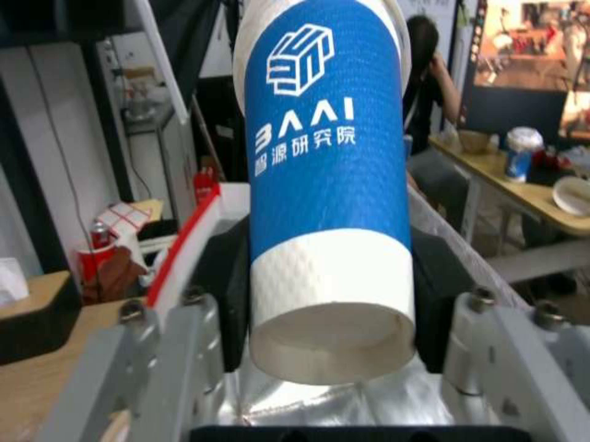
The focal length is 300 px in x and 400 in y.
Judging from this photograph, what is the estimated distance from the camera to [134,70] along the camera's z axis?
218.3 cm

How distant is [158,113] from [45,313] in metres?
1.249

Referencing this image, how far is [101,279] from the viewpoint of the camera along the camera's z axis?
2.967 feet

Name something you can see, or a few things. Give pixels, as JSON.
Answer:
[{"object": "cup", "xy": [329, 185]}]

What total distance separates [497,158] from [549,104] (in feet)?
0.746

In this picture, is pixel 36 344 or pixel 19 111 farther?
pixel 19 111

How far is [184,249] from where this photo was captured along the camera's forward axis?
261 millimetres

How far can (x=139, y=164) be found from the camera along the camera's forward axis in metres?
1.548

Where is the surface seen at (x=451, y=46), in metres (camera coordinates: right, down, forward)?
(1.328, -1.130, 2.536)

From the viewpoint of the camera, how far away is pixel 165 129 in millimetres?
1663

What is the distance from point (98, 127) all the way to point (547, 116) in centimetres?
161.4

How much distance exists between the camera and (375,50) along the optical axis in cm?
10.2

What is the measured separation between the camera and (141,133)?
151.9 centimetres

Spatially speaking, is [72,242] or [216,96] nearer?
[72,242]

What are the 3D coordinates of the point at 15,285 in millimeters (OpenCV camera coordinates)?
(-529, 88, 557)

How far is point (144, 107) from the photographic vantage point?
1.593 meters

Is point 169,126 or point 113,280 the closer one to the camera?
point 113,280

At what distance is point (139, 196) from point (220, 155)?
1.153 metres
